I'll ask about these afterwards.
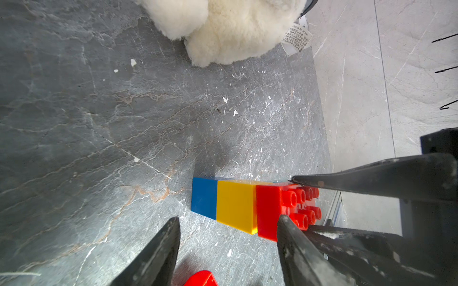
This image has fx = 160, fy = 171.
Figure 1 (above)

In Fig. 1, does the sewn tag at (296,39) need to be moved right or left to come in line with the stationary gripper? left
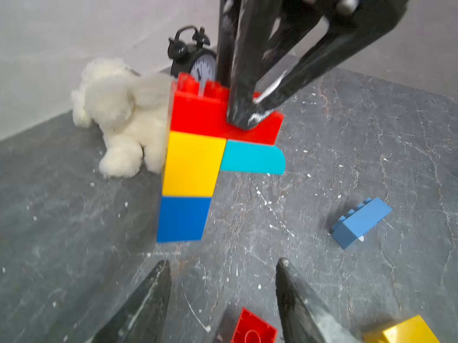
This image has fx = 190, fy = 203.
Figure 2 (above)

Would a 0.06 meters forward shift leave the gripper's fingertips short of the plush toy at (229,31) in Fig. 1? yes
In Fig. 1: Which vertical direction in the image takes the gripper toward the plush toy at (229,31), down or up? up
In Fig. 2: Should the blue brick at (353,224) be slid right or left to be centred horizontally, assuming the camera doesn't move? left
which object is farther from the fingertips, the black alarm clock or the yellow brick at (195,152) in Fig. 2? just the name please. the black alarm clock
